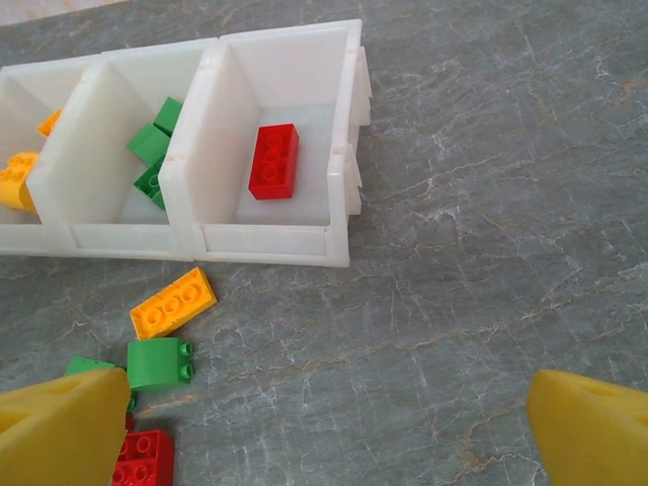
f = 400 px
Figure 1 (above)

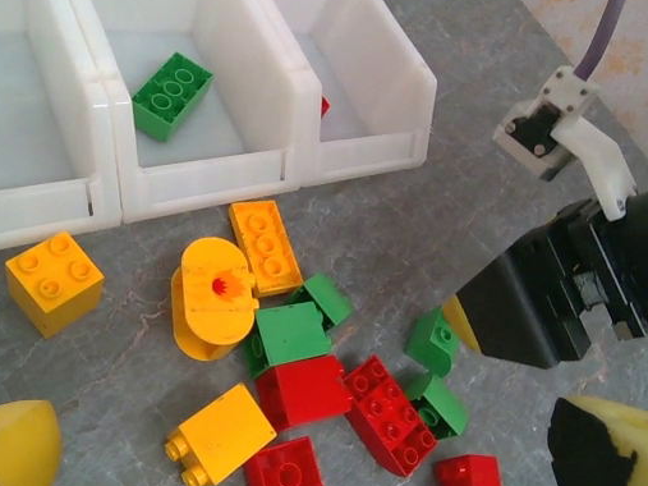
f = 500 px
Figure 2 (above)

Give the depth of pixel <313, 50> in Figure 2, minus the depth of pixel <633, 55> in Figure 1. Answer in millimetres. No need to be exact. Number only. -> 136
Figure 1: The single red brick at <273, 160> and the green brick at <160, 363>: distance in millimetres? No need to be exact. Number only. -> 176
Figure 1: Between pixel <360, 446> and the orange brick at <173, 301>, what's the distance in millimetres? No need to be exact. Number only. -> 173
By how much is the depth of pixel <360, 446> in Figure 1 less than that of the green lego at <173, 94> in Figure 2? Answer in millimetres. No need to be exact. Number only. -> 98
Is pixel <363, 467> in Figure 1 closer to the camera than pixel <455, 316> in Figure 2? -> yes
